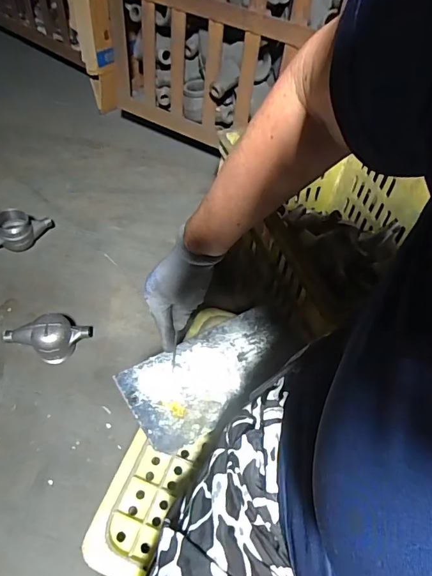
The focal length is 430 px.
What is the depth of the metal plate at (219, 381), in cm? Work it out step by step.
Edge pixels: (138, 424), (300, 343)
True size ≈ 22.6 cm
Size in pixels = √((300 - 138)² + (424 - 343)²) = 181 px
Distance = focal length × true size / size in pixels = 430 × 22.6 / 181 = 53.7 cm
